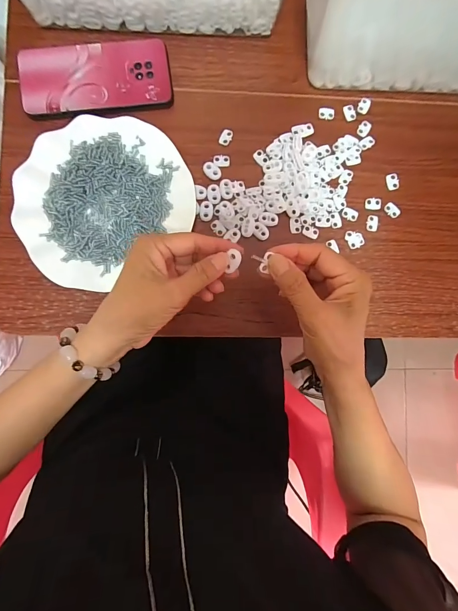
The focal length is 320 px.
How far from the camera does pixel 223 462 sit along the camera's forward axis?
1.277 ft

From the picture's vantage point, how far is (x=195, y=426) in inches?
15.44

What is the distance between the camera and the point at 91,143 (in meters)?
0.348

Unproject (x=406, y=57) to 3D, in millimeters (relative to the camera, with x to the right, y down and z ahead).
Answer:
(208, -292, 376)

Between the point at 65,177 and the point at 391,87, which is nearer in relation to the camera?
the point at 65,177

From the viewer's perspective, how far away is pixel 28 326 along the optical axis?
350mm

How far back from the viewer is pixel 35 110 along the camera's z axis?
355 mm

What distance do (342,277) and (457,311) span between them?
223 millimetres

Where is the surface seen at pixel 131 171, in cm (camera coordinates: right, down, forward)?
(-10.8, -14.7, 35.2)

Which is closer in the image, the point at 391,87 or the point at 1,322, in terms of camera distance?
the point at 1,322

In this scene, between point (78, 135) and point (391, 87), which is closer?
point (78, 135)

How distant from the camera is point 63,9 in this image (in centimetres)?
34.7

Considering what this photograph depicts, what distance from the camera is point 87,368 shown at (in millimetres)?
251

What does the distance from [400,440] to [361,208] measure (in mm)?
779

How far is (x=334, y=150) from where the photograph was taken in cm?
37.9

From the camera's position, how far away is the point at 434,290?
15.13 inches

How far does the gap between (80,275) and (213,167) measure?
19.1 cm

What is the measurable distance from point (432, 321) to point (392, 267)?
8.0cm

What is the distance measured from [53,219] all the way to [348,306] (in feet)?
1.016

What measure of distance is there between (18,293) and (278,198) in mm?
308

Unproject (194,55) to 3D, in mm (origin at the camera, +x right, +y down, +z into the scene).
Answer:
(-41, -297, 381)
